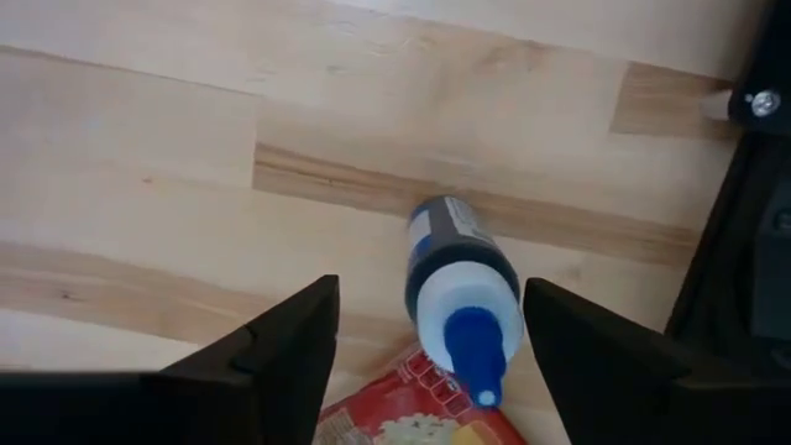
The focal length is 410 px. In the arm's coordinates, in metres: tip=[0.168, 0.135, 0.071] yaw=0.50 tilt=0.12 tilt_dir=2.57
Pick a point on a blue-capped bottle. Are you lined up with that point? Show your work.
Blue-capped bottle: at (462, 279)
Where the gripper would land: (435, 293)
Gap right in the picture ≈ 0.007 m
Gap up in the picture ≈ 0.005 m
Picture right, in the arm's axes = (cos(yaw), sin(yaw)) = (cos(0.50), sin(0.50)) = (0.878, 0.479)
Picture up, in the arm's axes = (-sin(yaw), cos(yaw)) = (-0.479, 0.878)
Move = gap right · picture right + gap up · picture up = 0.007 · (0.878, 0.479) + 0.005 · (-0.479, 0.878) = (0.004, 0.008) m
Goal = tip + move = (0.168, 0.135) + (0.004, 0.008) = (0.172, 0.143) m
Length of the move = √(0.004² + 0.008²) = 0.009 m
Lined up (within 0.02 m)? 0.009 < 0.02, so yes
